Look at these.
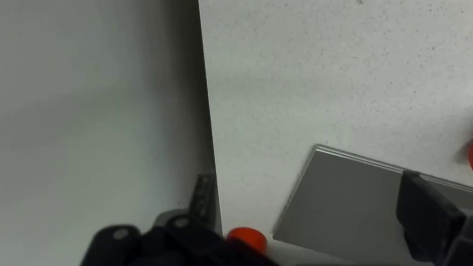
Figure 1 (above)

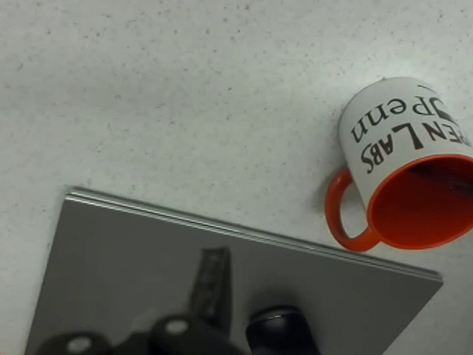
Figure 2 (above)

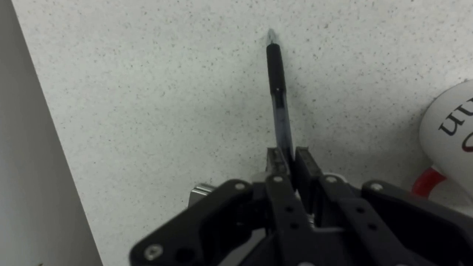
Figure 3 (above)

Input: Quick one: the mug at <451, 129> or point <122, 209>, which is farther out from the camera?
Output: point <122, 209>
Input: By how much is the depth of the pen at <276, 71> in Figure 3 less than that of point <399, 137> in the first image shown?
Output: 30.2 centimeters
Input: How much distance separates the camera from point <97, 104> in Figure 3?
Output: 28.6 centimeters
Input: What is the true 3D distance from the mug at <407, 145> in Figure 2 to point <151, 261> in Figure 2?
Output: 25.1 centimeters
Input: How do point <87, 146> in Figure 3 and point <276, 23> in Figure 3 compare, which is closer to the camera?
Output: point <276, 23> in Figure 3
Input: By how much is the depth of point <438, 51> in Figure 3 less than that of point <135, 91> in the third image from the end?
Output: 25.8 centimeters
